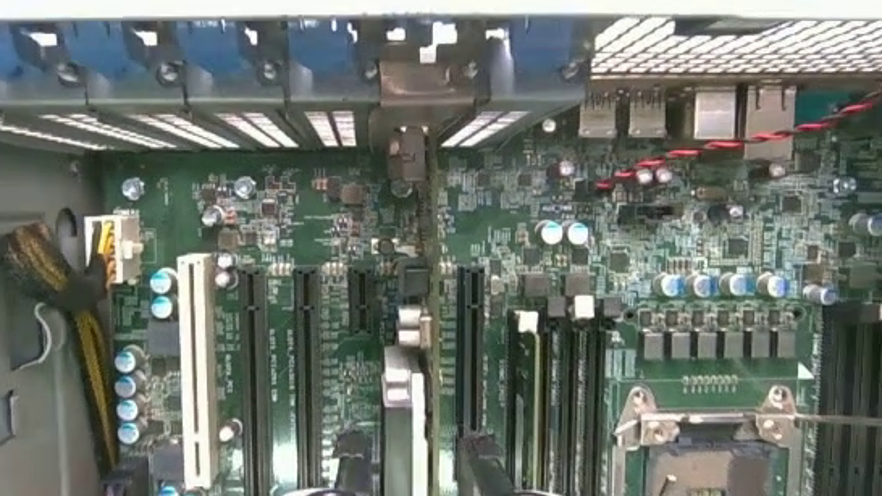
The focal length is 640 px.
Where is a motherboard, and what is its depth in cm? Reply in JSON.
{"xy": [604, 302], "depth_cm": 22.6}
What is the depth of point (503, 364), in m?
0.245
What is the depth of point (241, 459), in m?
0.245
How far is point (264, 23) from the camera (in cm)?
12.3
